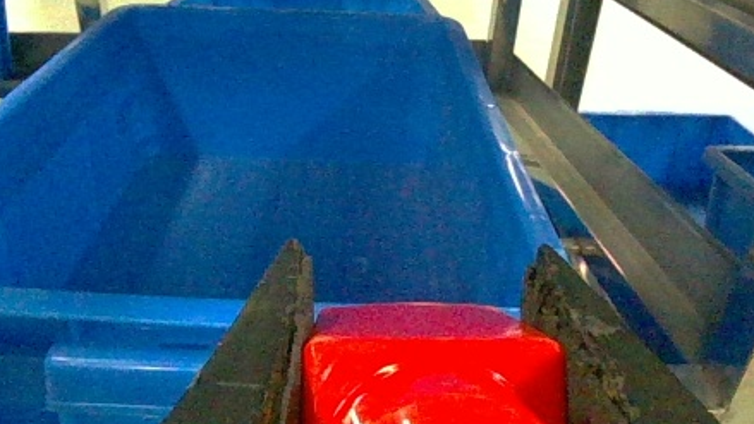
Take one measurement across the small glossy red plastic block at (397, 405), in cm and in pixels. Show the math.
Actual size: about 3.0 cm
Opposite edges: (304, 405), (565, 405)
Apparent size = 565 - 304 = 261 px
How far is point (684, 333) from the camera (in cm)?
52.1
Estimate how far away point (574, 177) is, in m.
0.81
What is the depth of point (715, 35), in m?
0.75
